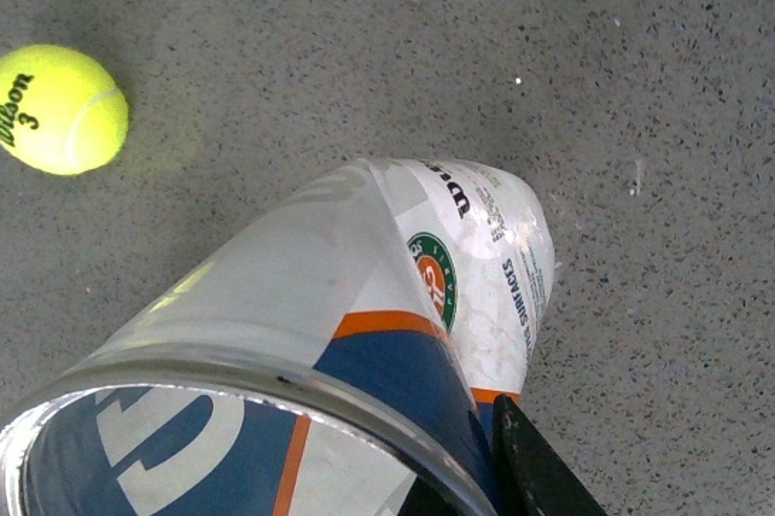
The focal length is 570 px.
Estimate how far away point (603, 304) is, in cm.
27.4
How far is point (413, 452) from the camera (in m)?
0.069
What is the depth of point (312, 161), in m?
0.312
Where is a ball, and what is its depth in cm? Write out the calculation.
Location: (54, 107)
Edges: (27, 164), (82, 54)
Size in the image = sqrt((82 - 27)**2 + (164 - 54)**2) = 123 px
True size ~ 6.7 cm
Distance from the camera = focal length * true size / size in the image = 570 * 6.7 / 123 = 31.0 cm
